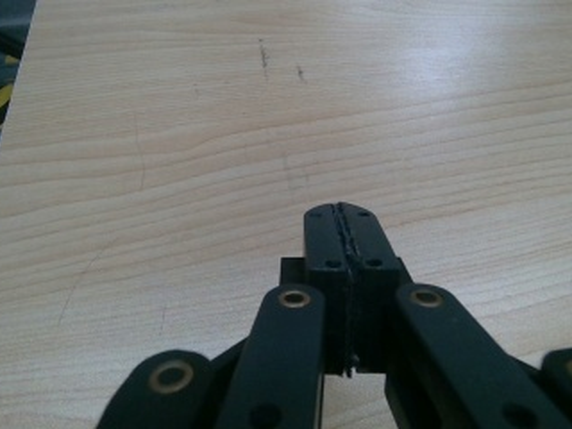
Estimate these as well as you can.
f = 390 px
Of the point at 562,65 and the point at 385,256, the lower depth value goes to the point at 385,256.
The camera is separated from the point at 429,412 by 2.5 inches.
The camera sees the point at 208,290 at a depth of 6.5 inches.
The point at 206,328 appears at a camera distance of 6.1 inches.
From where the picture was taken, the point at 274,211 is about 7.3 inches away.
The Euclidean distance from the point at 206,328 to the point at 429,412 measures 4.3 inches.
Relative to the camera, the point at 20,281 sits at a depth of 6.6 inches.
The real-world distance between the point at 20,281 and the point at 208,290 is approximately 3.2 inches.
